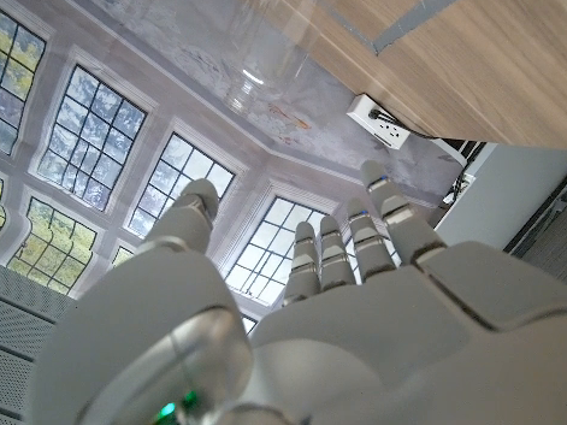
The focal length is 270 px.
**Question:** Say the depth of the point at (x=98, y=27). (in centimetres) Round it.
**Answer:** 60 cm.

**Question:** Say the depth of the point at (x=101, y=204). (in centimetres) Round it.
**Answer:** 71 cm.

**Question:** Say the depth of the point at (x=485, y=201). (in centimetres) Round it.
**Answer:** 147 cm.

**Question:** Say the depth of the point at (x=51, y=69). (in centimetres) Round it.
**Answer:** 62 cm.

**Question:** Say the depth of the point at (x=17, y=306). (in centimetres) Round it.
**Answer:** 138 cm.

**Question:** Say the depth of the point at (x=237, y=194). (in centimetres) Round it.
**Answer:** 69 cm.

